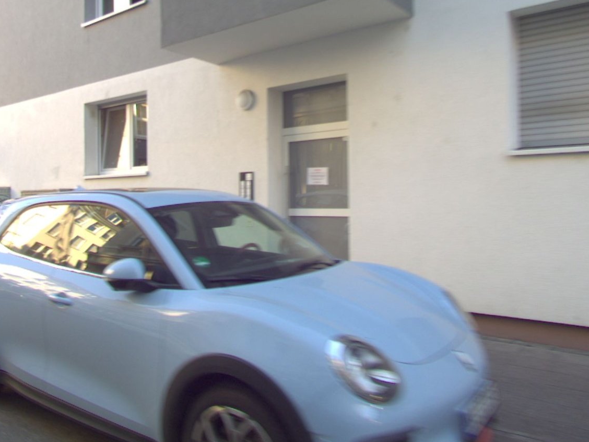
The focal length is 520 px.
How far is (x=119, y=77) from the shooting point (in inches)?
330

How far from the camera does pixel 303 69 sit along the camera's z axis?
632 cm

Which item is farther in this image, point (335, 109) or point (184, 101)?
point (184, 101)

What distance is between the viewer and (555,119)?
511 centimetres

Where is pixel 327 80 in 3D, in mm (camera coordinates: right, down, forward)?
(399, -1694, 6441)

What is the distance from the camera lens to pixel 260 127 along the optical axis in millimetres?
6764

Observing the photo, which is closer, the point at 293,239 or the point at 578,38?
the point at 293,239

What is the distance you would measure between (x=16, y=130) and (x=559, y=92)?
392 inches

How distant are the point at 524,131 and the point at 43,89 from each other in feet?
28.4

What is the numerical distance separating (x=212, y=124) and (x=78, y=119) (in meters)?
3.41

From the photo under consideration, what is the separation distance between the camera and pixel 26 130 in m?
10.2

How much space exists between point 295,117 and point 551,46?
9.82 ft

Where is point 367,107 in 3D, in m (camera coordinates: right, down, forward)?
(0.81, -1.24, 5.89)

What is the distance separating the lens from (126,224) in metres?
2.98

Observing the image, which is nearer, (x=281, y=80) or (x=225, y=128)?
(x=281, y=80)

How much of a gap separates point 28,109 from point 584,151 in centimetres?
975

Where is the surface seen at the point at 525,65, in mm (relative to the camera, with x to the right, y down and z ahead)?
(2224, -1473, 5228)

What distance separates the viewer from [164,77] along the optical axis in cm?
776

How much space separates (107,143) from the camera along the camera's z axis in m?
9.29

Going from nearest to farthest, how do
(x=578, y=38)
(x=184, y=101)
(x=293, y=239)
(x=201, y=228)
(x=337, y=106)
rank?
(x=201, y=228), (x=293, y=239), (x=578, y=38), (x=337, y=106), (x=184, y=101)

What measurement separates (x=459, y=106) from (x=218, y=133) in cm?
328

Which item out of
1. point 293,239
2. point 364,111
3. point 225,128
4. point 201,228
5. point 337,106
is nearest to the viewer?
point 201,228

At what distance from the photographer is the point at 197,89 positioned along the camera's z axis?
291 inches
